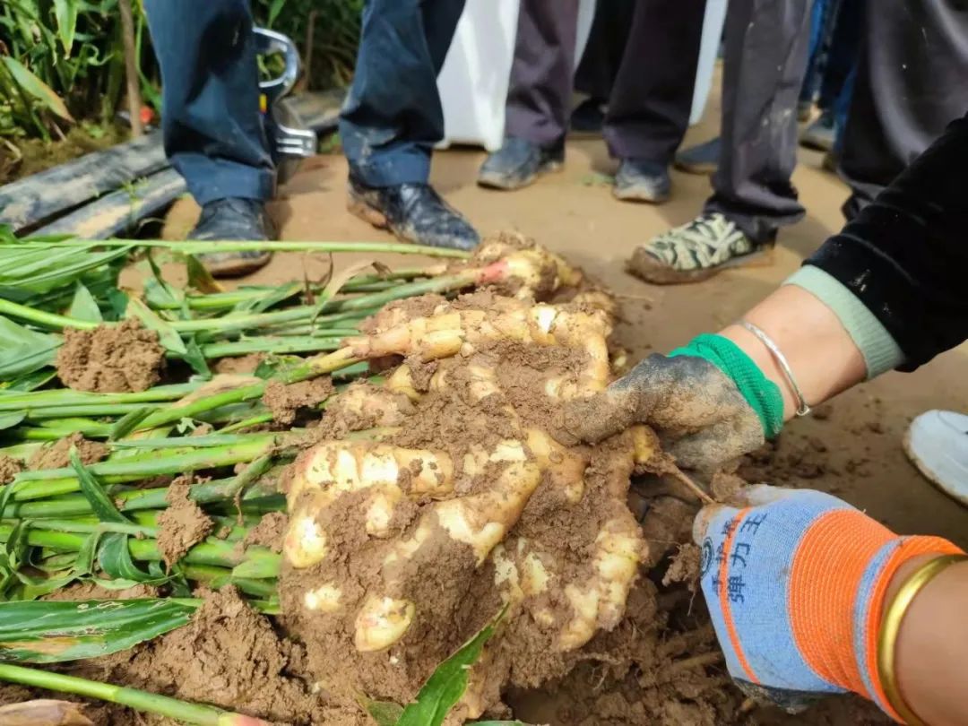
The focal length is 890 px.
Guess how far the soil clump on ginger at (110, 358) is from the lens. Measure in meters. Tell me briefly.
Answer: About 0.678 m from the camera.
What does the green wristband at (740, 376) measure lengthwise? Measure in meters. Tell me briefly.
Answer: Probably 0.081 m.
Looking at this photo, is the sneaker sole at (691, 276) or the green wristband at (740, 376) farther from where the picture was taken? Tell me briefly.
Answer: It's the sneaker sole.
